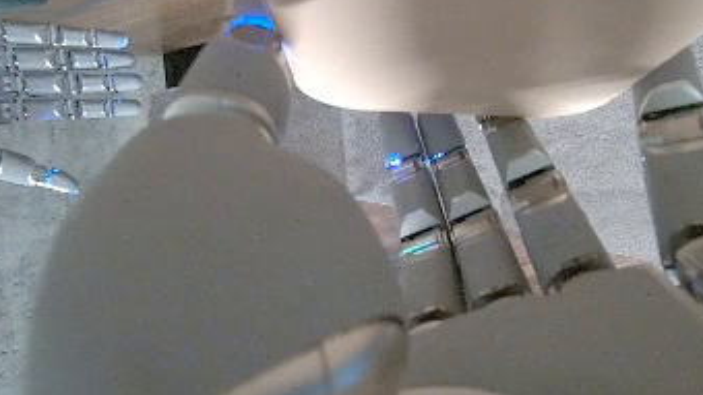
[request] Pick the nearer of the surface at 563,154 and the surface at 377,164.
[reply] The surface at 563,154.
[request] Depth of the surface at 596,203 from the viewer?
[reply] 0.461 m.
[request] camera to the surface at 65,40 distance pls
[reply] 0.456 m.
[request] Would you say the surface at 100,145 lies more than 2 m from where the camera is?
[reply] No.
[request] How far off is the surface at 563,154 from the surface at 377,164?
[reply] 0.242 m.
